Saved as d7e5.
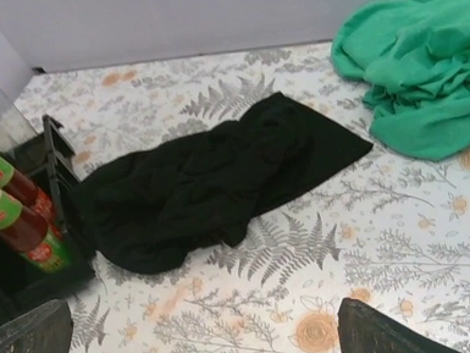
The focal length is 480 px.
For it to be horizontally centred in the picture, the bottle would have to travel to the right.
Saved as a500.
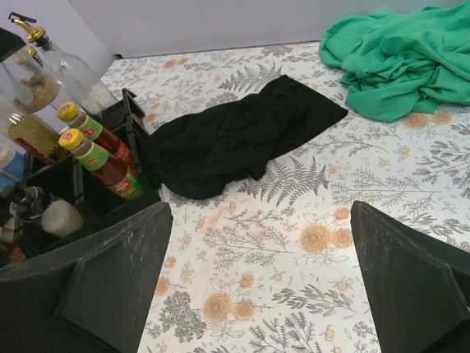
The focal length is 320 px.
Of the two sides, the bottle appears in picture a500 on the left.
